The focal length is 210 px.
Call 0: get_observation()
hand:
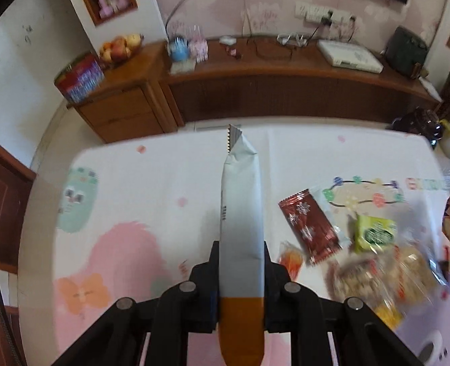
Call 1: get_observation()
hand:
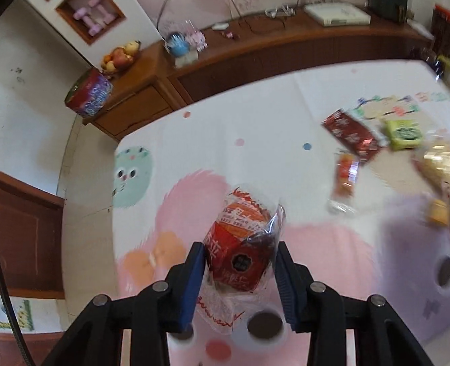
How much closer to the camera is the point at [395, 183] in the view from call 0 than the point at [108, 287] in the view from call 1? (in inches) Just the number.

33.1

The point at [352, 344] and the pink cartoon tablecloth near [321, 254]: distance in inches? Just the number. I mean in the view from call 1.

4.7

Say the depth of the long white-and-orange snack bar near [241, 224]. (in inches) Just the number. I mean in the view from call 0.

3.5

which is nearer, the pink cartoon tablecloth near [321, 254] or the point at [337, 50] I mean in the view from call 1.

pink cartoon tablecloth near [321, 254]

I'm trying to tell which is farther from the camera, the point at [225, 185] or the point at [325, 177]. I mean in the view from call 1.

point at [225, 185]

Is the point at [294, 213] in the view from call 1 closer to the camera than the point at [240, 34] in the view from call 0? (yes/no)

yes

